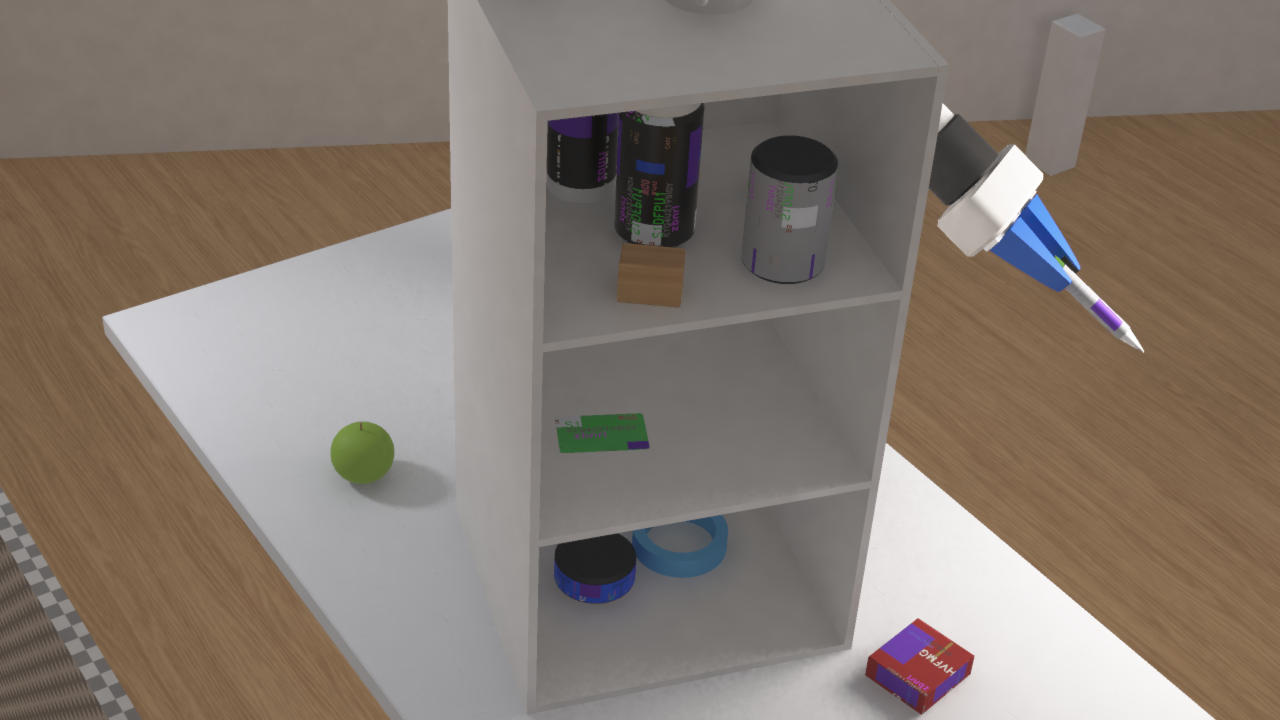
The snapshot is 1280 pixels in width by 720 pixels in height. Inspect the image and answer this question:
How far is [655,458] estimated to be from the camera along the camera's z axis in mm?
1734

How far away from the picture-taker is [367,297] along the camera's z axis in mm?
2309

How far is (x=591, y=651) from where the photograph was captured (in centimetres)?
183.0

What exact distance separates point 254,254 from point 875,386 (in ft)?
8.448

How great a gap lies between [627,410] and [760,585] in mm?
264

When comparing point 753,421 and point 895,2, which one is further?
point 895,2

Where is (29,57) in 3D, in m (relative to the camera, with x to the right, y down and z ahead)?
(-1.378, -0.683, 4.135)

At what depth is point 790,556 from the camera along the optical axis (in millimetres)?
1954

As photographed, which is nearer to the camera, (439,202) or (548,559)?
(548,559)

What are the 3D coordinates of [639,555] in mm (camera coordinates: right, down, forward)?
(-1, 206, 1933)

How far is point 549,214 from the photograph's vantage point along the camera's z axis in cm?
166.1

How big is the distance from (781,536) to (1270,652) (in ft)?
5.143

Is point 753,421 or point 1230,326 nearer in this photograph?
point 753,421

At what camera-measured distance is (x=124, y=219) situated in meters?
4.097

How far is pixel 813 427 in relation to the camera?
5.848 feet

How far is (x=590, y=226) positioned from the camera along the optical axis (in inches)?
64.92

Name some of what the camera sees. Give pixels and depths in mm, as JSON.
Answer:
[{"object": "marker", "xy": [1099, 309], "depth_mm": 1885}, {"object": "card", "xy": [601, 433], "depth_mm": 1758}]

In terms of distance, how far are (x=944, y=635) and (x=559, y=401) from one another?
1.493 ft
